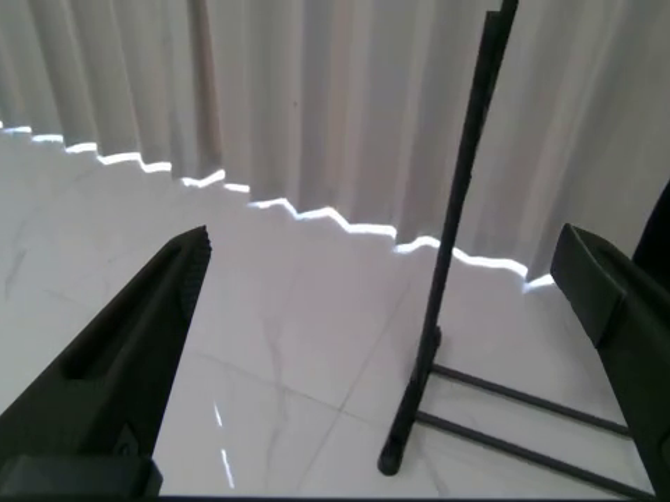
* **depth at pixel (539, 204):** 4 ft.
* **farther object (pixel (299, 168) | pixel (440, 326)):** Pixel (299, 168).
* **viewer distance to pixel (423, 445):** 3 ft.
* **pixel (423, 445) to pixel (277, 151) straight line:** 4 ft.
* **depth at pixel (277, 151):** 5 ft.
